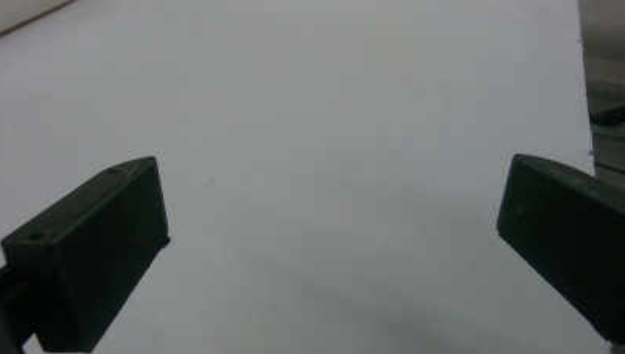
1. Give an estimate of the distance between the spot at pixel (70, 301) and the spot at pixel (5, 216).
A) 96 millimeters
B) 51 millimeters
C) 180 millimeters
C
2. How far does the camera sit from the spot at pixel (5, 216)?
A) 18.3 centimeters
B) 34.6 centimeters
A
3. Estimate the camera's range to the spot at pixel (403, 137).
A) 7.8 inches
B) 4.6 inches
A
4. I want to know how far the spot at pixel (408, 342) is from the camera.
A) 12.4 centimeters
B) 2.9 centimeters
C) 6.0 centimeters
A
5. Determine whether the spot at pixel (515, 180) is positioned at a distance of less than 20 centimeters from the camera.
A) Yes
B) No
A
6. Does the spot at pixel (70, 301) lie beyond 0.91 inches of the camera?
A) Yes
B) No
A
